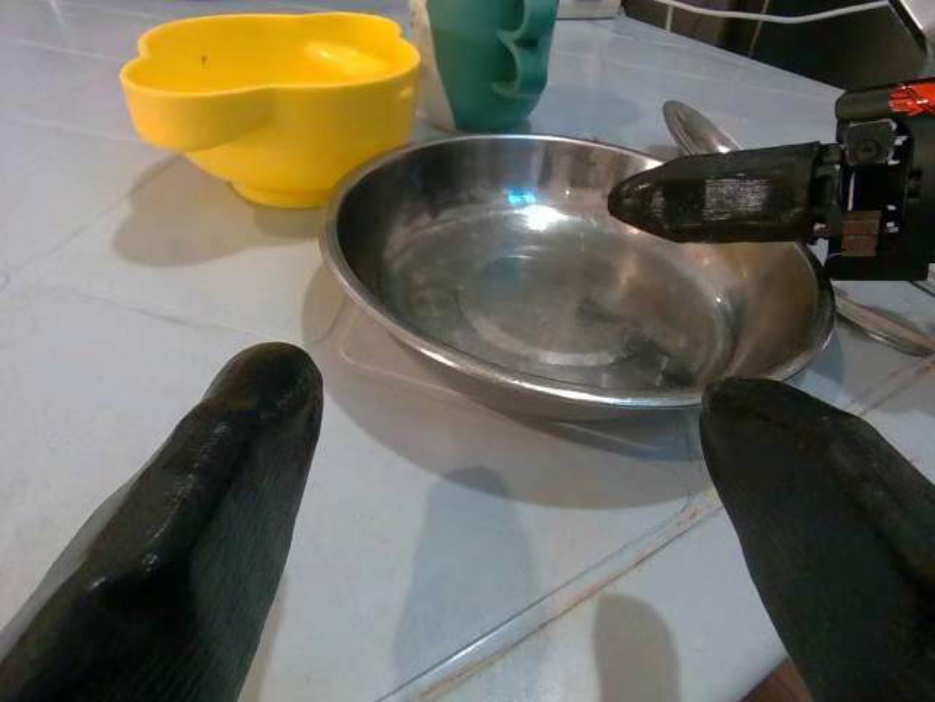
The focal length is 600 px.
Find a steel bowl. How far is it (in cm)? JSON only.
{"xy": [482, 247], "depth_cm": 22.8}
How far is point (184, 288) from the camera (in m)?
0.202
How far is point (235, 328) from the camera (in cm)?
18.7
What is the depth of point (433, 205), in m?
0.232
